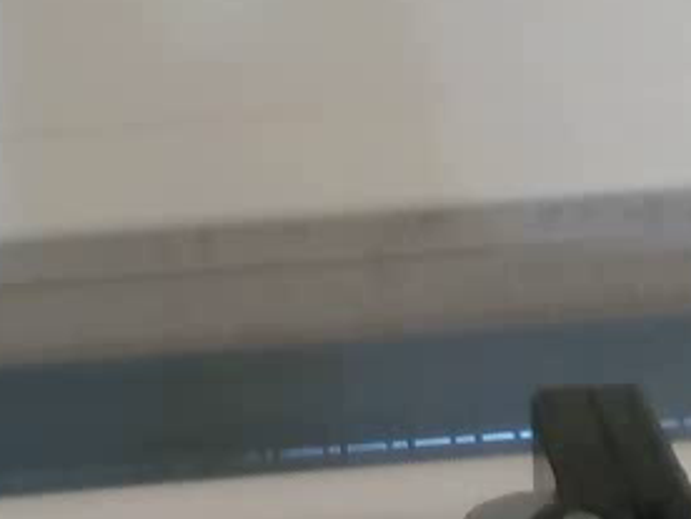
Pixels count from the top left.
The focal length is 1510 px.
Between point [113, 447] and point [542, 324], the nearer to the camera turns out to be point [542, 324].
Between point [582, 455] and point [209, 294], the nearer to the camera turns out to be point [582, 455].
Seen from the camera, point [614, 251] lies at a depth of 27.6 cm.
